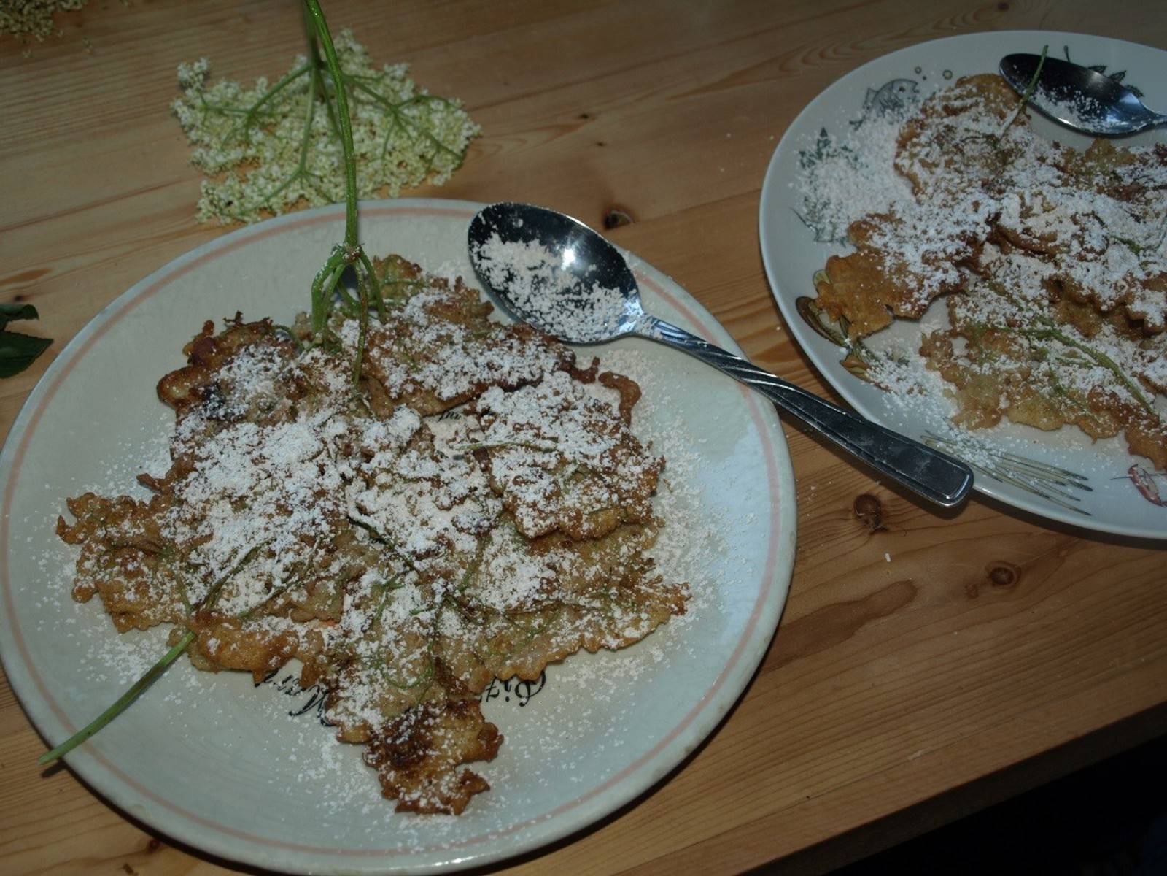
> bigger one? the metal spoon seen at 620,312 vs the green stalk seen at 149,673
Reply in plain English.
Between the metal spoon seen at 620,312 and the green stalk seen at 149,673, the physically larger object is the metal spoon.
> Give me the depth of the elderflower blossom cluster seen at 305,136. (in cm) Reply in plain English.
The distance between the camera and the elderflower blossom cluster seen at 305,136 comes out to 47.9cm.
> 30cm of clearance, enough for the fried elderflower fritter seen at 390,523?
yes
